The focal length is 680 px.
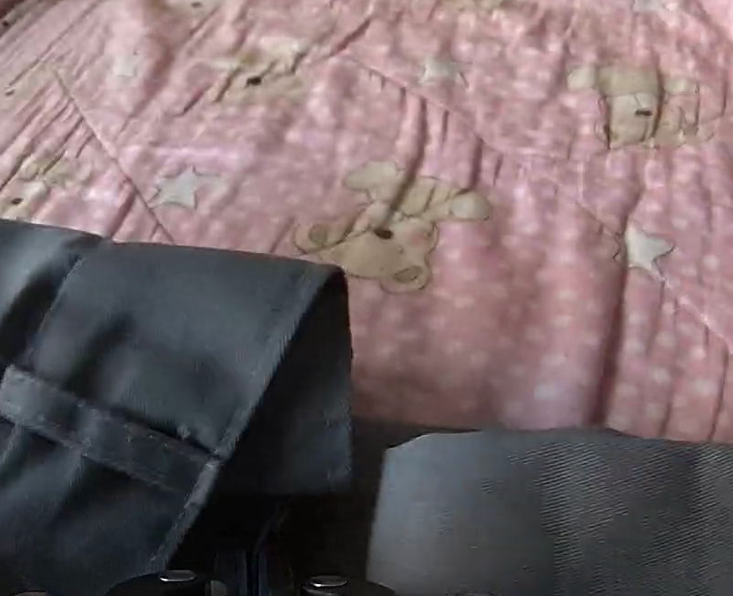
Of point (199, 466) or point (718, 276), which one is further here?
point (718, 276)

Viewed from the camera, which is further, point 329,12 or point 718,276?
point 329,12

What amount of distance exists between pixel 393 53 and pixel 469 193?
0.335ft

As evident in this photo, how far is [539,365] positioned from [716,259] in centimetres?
6.9

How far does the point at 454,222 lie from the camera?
0.21 meters

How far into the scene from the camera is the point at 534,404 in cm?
16.0

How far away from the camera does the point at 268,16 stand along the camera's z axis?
330mm

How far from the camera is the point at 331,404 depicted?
0.13m

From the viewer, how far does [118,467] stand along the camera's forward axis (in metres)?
0.12

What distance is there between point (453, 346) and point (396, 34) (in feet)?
0.58

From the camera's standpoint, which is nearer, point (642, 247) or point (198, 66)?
point (642, 247)

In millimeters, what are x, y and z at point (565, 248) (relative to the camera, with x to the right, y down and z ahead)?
(58, -16, 193)

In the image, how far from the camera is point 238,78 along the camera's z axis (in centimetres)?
29.6

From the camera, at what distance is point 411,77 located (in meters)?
0.27

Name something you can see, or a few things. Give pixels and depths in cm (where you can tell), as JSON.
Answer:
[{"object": "trousers", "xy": [657, 514]}, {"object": "pink teddy-bear bedsheet", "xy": [522, 142], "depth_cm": 22.9}]

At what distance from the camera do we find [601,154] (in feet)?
0.72

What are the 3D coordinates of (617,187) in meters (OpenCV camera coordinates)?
(0.081, -0.038, 0.208)

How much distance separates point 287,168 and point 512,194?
0.263 ft
